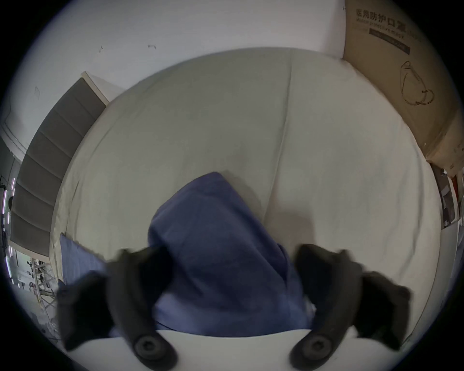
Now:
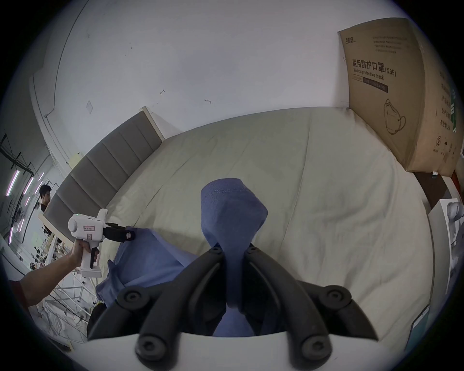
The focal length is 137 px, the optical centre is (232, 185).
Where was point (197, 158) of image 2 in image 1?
[120, 121]
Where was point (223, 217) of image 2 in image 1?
moved
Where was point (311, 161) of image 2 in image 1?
[298, 112]
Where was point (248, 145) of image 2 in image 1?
[186, 89]
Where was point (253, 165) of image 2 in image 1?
[181, 122]
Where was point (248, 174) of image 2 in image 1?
[167, 140]
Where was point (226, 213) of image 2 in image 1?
moved
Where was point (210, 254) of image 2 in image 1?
on the gripper
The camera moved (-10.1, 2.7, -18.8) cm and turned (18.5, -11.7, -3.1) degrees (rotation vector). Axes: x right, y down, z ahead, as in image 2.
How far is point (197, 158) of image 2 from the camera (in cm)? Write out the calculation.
Same point in image 1: (120, 121)
Lens distortion: too large to triangulate
Estimated depth ≈ 58.5 cm
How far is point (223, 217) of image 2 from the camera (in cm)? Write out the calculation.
Same point in image 1: it moved, so can't triangulate
Estimated depth ≈ 11.6 cm
